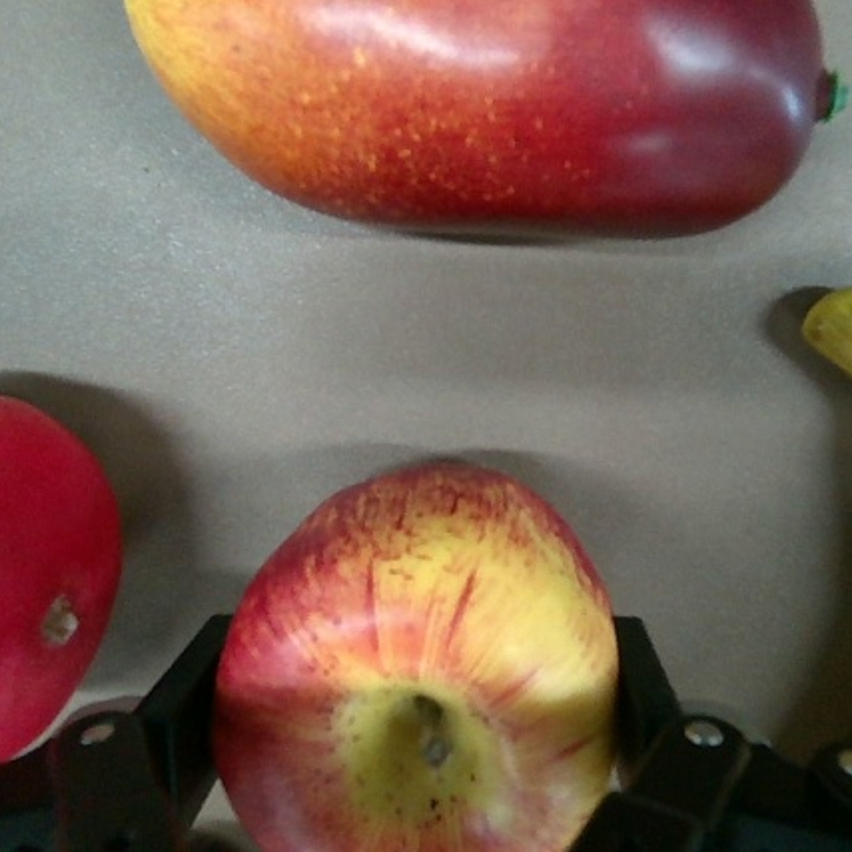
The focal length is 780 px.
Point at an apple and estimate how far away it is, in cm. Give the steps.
Location: (416, 687)
Edges: (222, 657), (615, 657)
Apparent size = 615 - 222 = 393 px
Physical size ~ 6.6 cm
Distance = focal length * physical size / apparent size = 780 * 6.6 / 393 = 13.1 cm
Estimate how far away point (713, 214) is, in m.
0.132
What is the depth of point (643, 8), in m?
0.109
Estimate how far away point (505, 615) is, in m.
0.121
